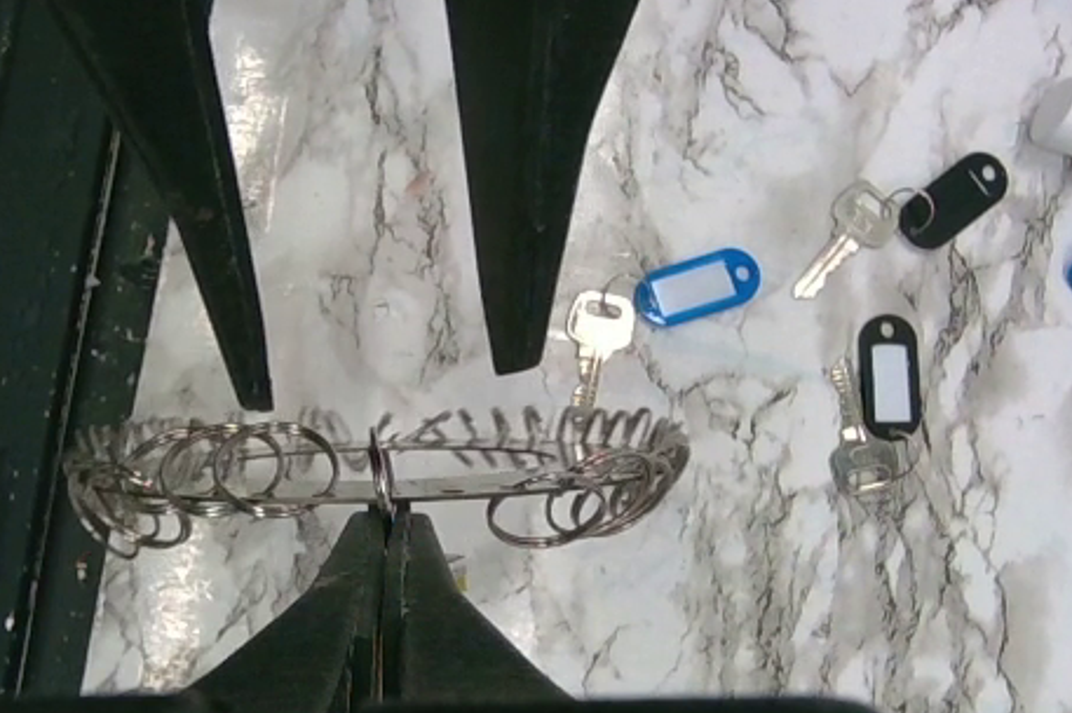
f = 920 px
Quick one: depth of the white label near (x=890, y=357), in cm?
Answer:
35.1 centimetres.
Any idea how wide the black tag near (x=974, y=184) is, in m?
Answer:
0.022 metres.
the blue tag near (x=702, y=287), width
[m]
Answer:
0.021 metres.
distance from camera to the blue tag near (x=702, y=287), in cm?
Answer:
35.0 centimetres.
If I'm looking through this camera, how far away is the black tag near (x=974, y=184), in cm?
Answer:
35.2 centimetres.
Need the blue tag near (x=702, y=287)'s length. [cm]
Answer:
4.9 centimetres.
